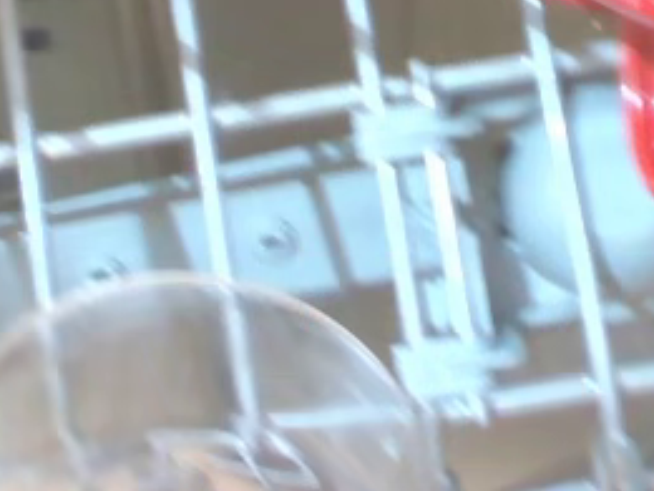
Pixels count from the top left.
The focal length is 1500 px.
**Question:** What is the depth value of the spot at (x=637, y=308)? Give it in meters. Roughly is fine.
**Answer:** 0.29 meters

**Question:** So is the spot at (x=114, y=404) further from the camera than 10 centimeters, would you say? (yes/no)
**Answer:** Yes

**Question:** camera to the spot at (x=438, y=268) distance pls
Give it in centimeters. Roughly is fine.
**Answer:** 28 centimeters

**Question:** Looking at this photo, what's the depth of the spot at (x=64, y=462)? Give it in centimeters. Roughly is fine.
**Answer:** 22 centimeters

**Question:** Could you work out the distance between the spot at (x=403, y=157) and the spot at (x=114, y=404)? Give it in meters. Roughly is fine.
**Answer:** 0.07 meters

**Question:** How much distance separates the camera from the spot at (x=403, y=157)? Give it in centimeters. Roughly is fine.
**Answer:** 27 centimeters

